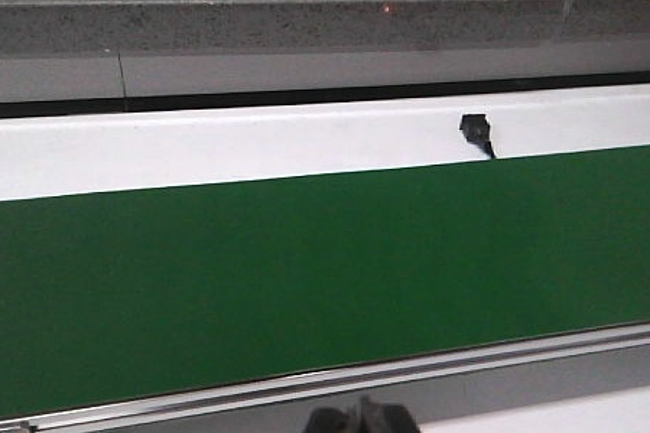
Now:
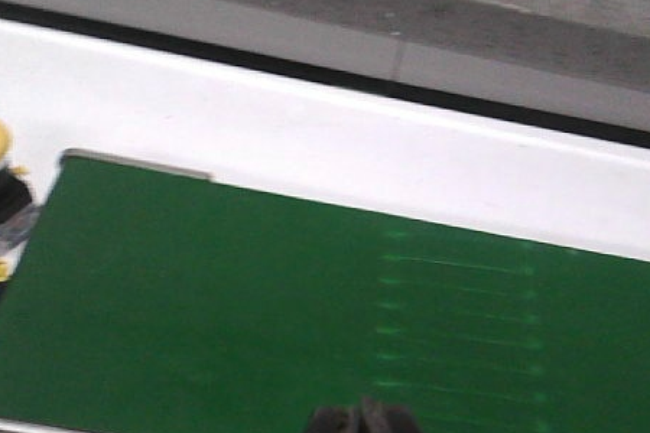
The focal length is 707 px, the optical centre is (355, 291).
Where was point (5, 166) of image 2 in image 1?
out of view
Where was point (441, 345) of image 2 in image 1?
[189, 278]
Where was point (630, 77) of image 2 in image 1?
[320, 40]
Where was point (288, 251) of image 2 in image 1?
[32, 242]
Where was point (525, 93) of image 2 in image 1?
[244, 78]
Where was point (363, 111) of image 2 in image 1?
[102, 129]
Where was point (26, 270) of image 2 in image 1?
out of view
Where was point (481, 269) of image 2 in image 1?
[215, 212]
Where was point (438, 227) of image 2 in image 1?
[170, 189]
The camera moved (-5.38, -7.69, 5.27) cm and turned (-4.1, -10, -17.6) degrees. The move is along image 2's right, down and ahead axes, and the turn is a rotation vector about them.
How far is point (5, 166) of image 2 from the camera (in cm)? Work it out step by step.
In image 1: out of view, so can't triangulate
Estimated depth ≈ 37.2 cm
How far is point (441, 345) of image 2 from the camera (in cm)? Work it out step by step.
In image 1: (189, 278)
Lens distortion: small
Corrected for the turn = (189, 278) rotated by (4.1, 10, 17.6) degrees = (332, 199)
Parallax in y = 199 - 345 = -146 px
Pixels from centre = 199 - 291 = -92 px
Depth = (focal length × move down - pixels from centre × move ahead) / parallax = (707 × (-7.69) - (-92) × 5.27) / (-146) = (-5436.83 - (-484.84)) / (-146) = -4951.99 / (-146) = 33.9 cm
